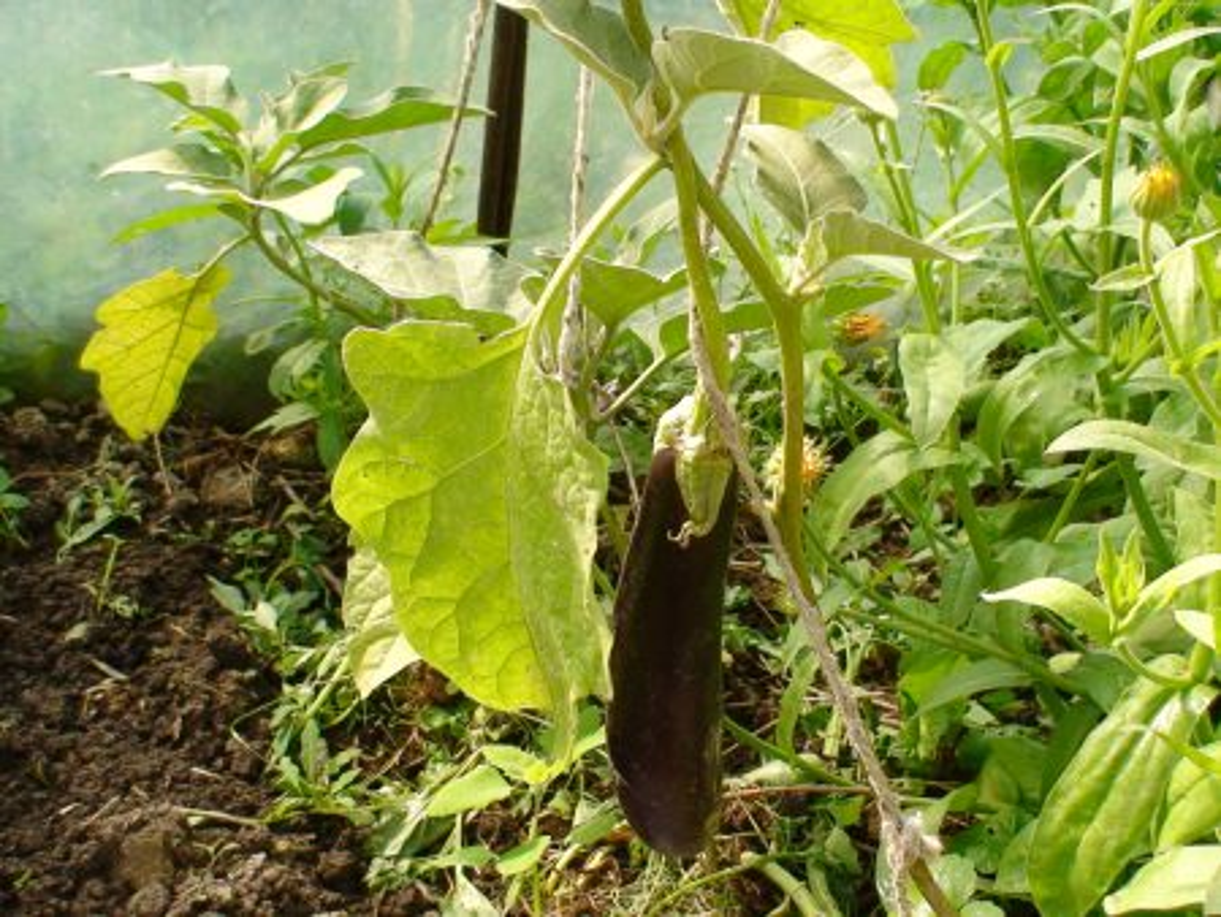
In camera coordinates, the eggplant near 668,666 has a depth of 106.2 cm.
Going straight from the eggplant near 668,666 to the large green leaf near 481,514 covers 12.1 cm.
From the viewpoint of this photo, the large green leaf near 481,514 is 100.1 cm away.
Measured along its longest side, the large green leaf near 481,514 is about 18.6 cm.
